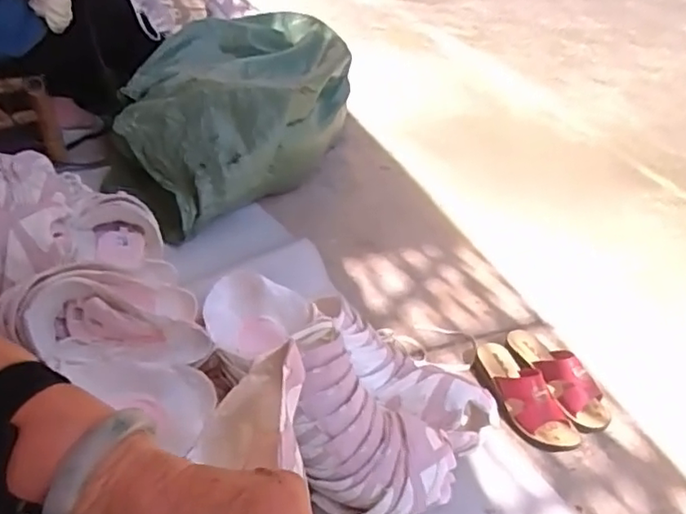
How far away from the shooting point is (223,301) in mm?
840

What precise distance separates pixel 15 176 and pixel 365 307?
2.420ft

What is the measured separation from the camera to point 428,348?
111.8cm

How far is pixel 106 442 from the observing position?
25.4 cm

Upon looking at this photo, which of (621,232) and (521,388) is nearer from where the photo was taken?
(521,388)

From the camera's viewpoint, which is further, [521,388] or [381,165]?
[381,165]

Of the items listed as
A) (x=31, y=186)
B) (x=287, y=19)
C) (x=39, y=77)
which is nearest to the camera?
(x=31, y=186)

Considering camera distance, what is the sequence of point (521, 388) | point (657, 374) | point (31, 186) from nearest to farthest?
point (521, 388)
point (31, 186)
point (657, 374)

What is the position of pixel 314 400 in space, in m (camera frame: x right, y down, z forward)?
(-0.036, 0.176, 0.735)

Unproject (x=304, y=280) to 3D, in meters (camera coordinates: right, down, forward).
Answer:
(-0.077, 0.046, 1.187)

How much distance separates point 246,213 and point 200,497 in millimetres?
1195

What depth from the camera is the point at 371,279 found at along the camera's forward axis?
4.109 ft

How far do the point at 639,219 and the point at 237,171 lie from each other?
111.3 centimetres

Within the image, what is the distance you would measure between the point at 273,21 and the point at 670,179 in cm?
123.6

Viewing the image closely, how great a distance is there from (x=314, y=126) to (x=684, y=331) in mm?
1031

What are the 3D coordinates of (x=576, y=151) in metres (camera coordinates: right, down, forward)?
(0.760, -0.345, 1.950)

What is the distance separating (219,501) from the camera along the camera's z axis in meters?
0.242

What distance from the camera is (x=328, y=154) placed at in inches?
64.66

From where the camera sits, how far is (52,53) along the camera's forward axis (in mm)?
1288

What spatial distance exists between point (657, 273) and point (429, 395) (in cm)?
96.6

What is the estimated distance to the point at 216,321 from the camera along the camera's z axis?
2.749ft

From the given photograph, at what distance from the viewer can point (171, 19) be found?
1773 mm

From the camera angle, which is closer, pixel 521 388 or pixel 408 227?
pixel 521 388
